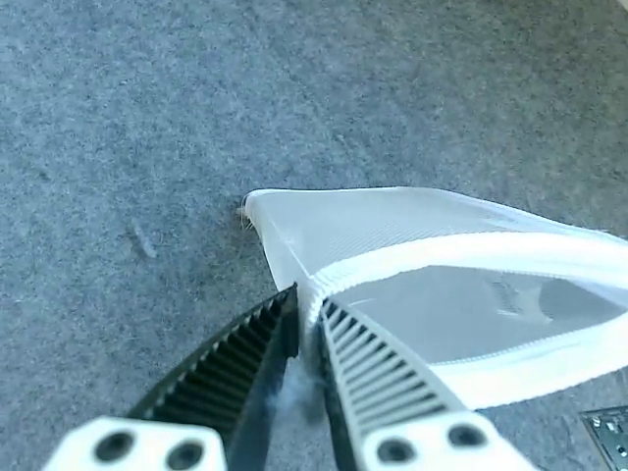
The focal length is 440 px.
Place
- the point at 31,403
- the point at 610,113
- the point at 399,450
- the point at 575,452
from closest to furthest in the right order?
the point at 399,450
the point at 31,403
the point at 575,452
the point at 610,113

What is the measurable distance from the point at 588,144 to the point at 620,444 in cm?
22.4

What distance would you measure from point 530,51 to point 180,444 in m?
0.402

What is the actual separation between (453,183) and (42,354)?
299 mm

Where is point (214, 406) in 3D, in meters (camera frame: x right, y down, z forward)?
(-0.019, 0.033, 0.087)

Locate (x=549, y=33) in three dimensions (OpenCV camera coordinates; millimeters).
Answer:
(200, -170, 374)

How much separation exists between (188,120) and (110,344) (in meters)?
0.158

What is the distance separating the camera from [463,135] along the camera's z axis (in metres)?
0.343

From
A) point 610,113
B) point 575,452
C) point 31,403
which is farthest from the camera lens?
point 610,113

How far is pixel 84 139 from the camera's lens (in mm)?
300

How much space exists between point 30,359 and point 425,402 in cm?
26.8

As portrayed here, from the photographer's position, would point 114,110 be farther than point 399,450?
Yes

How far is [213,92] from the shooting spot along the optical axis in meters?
0.320

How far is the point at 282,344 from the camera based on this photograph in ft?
0.388

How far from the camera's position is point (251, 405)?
91mm

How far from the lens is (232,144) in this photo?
314 millimetres

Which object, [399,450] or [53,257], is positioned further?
[53,257]

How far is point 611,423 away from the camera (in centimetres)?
30.7

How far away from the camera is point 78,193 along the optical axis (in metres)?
0.292

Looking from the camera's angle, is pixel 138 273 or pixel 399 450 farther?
pixel 138 273

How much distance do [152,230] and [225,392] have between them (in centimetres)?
22.4

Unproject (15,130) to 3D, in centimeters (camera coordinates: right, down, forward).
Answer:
(-19.7, -7.0, 29.5)

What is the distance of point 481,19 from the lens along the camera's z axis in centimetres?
36.7
